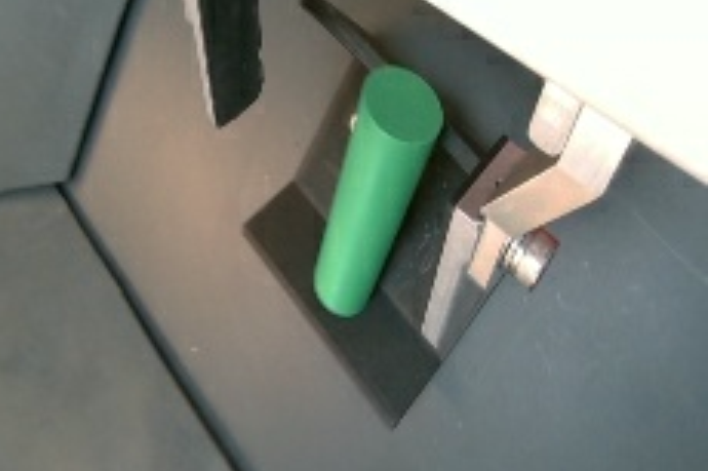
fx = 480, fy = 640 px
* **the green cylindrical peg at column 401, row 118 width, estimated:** 0.030 metres
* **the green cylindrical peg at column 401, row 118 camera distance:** 0.182 metres
